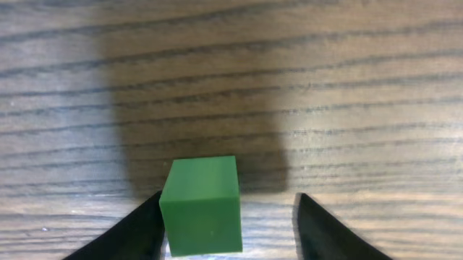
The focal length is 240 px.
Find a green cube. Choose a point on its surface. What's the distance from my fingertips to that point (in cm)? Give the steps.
Where the fingertips would meet: pixel (231, 205), depth ≈ 9.9 cm
Green cube: pixel (200, 197), depth ≈ 7.6 cm
Ahead = object depth - fingertip depth = 7.6 - 9.9 = -2.3 cm
Right of the fingertips ≈ -1.0 cm
Down from the fingertips ≈ -1.0 cm
Total distance = sqrt(ahead^2 + right^2 + down^2) = sqrt((-2.3)^2 + (-1.0)^2 + (-1.0)^2) = 2.7 cm
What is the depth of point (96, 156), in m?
0.10
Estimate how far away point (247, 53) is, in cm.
8.8
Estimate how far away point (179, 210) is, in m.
0.07
